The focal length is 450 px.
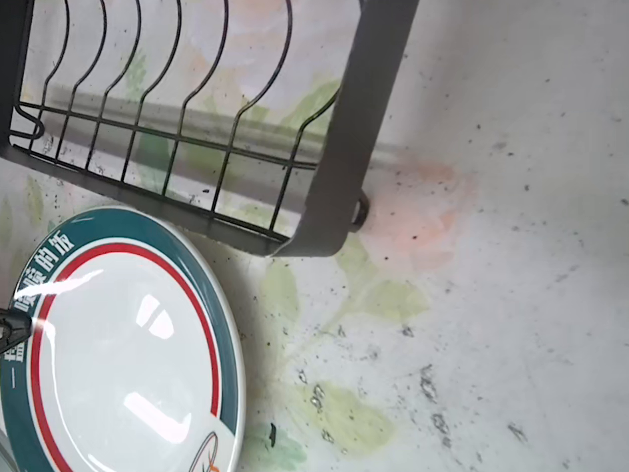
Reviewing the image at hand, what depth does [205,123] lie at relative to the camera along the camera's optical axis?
0.253 meters

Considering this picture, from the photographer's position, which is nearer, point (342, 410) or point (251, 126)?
point (342, 410)

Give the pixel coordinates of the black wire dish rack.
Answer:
(190, 39)

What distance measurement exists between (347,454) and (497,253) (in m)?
0.107

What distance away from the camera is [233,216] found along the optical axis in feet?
0.805

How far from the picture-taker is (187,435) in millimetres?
246

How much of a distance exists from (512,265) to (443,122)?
0.060 meters

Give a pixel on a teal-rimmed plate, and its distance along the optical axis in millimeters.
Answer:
(128, 385), 268 millimeters

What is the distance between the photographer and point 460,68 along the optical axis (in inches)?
8.03

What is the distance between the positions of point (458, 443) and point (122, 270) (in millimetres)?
202

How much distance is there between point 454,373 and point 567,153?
0.088 m

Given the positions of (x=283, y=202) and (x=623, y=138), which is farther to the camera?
(x=283, y=202)

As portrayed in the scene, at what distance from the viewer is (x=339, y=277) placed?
8.73 inches

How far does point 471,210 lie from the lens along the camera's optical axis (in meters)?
0.201

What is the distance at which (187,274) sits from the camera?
0.797 ft

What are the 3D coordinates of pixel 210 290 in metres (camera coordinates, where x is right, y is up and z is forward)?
(-0.057, -0.028, 0.232)

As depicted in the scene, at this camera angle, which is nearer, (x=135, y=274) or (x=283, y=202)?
(x=283, y=202)

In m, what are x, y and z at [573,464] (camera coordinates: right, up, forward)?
(0.089, -0.077, 0.185)

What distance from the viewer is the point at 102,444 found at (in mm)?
274
